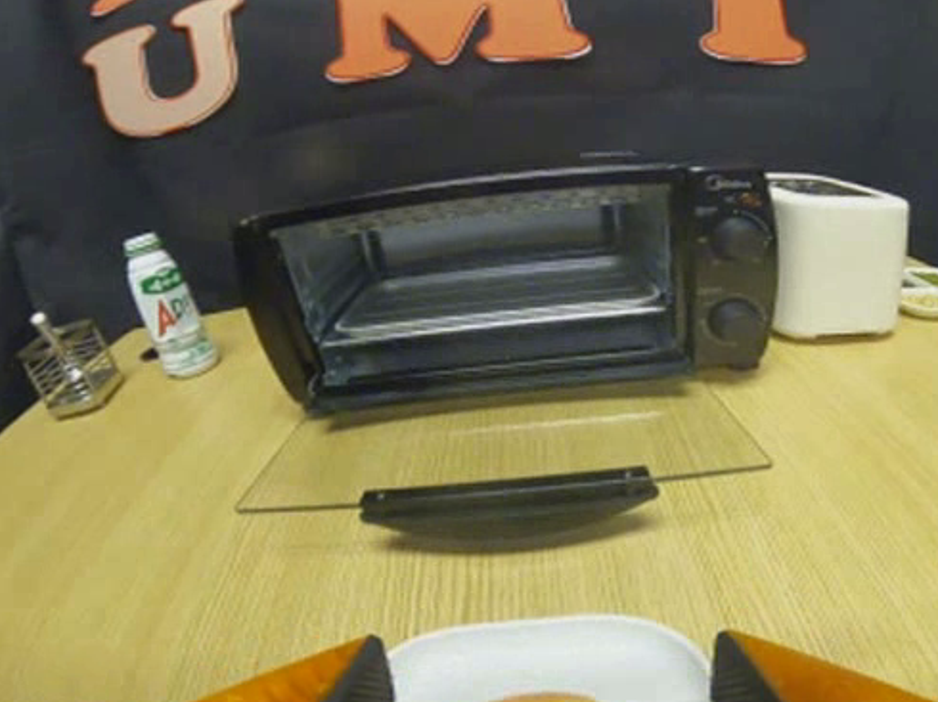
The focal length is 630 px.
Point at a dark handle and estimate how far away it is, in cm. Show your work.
Position in the image: (508, 498)
Opposite edges: (363, 521), (657, 495)
Apparent span = √((657 − 363)² + (521 − 495)²) = 295 px
Actual span ≈ 14.6 cm
Depth = focal length × actual span ÷ apparent span = 630 × 14.6 ÷ 295 = 31.2 cm
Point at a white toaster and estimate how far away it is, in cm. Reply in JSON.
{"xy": [837, 255], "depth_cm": 44.3}
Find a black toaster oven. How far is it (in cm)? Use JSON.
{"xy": [508, 280], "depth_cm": 51.6}
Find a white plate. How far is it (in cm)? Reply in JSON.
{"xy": [630, 680], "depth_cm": 24.4}
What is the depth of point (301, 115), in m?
0.754
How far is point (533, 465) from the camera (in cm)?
38.4
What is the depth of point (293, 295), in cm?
39.9
